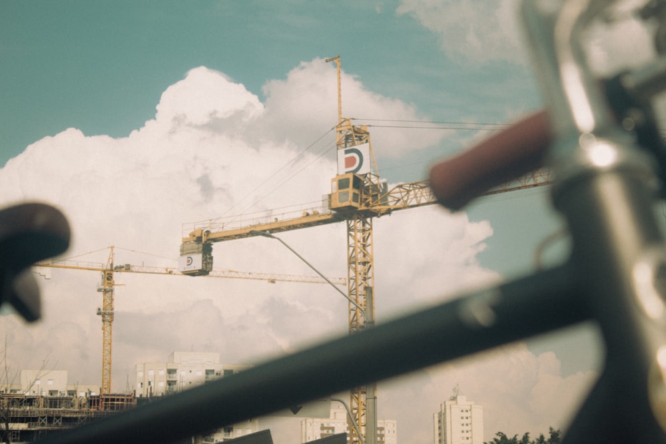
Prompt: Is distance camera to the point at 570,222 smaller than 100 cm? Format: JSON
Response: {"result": true}

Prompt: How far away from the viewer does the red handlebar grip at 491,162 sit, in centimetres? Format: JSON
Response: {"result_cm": 72}

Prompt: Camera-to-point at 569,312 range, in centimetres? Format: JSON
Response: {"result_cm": 68}

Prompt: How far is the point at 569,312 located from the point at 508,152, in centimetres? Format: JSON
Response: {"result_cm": 13}

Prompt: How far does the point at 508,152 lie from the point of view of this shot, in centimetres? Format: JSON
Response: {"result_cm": 72}

